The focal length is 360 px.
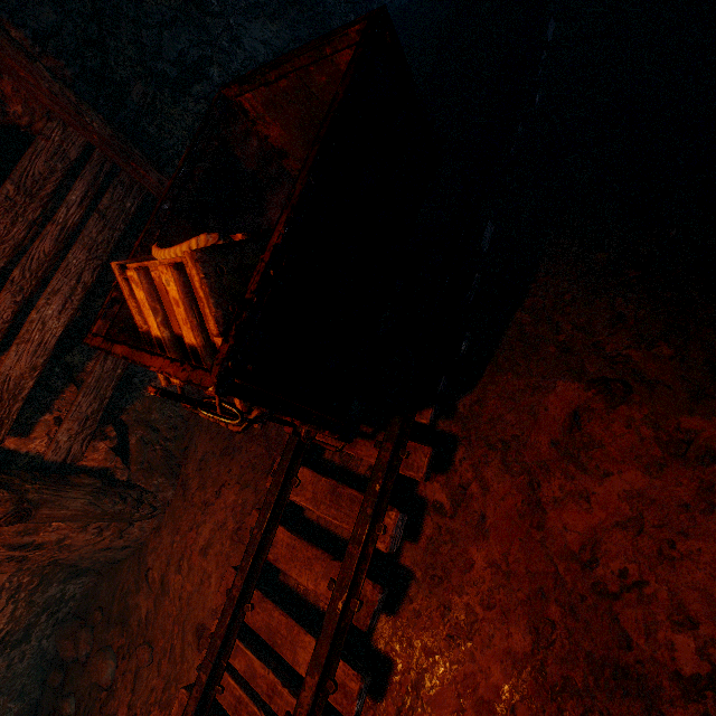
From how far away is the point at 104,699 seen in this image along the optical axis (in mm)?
2893

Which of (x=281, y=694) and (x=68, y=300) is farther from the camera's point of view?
(x=68, y=300)

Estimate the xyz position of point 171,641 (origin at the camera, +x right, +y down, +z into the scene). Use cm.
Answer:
(-147, 224, 283)

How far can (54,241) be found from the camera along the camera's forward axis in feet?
8.80

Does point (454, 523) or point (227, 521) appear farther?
point (227, 521)

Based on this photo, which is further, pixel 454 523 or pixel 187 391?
pixel 187 391

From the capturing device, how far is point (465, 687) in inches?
71.1

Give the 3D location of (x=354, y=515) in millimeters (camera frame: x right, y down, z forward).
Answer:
(-24, 955, 2176)

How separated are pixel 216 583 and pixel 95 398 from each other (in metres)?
1.82

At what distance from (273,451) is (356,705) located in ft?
5.73

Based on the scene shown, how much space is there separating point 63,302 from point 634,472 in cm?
390

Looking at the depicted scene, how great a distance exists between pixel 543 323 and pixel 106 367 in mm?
3426

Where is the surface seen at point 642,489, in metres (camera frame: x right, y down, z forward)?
(1.36, 0.63, 1.71)

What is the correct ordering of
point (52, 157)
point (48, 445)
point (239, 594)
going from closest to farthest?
point (239, 594) < point (52, 157) < point (48, 445)

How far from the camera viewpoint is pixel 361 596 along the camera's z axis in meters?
1.98

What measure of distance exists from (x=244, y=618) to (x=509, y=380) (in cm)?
227

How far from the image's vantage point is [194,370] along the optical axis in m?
1.05

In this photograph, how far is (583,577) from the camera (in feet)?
5.75

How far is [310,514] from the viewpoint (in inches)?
102

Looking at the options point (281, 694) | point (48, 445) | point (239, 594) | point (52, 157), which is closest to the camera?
point (281, 694)

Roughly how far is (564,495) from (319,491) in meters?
1.43

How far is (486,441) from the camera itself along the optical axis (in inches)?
88.0

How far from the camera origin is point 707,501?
159cm
